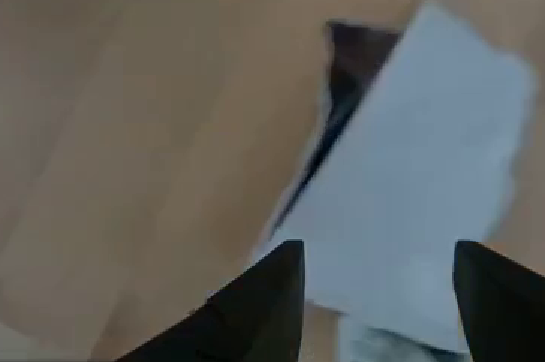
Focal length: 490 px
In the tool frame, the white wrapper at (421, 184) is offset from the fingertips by 16 millimeters right, 0 millimeters up and 53 millimeters forward.
